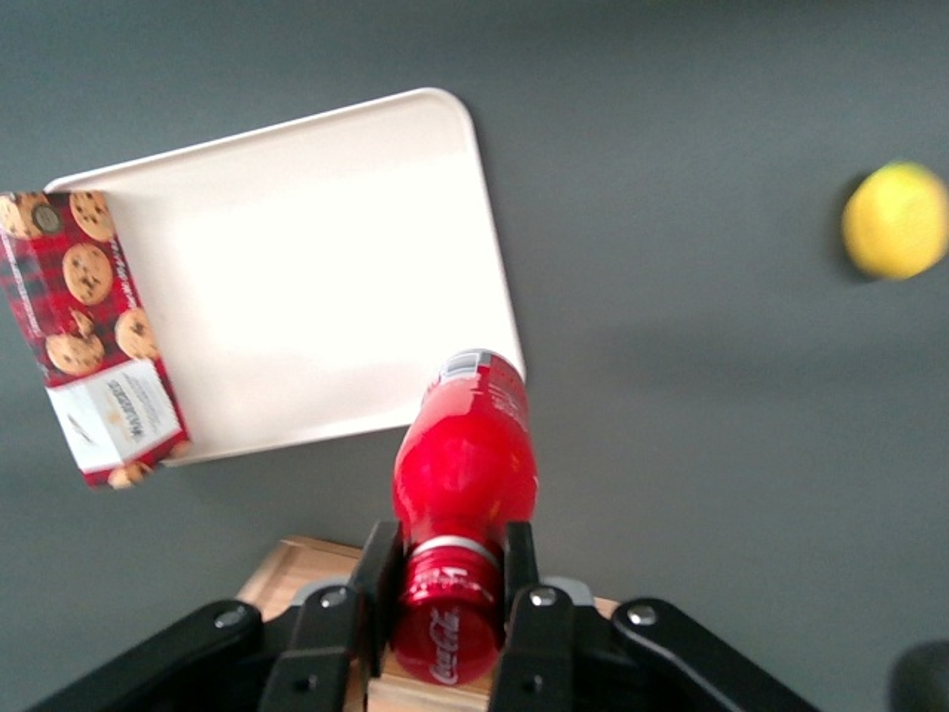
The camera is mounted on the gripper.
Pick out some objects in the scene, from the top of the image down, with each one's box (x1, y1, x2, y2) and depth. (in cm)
white rectangular tray: [47, 89, 523, 461]; 48.4 cm
yellow lemon: [842, 162, 949, 279]; 40.5 cm
cookie box: [0, 191, 188, 488]; 44.2 cm
light wooden block: [237, 537, 615, 712]; 53.0 cm

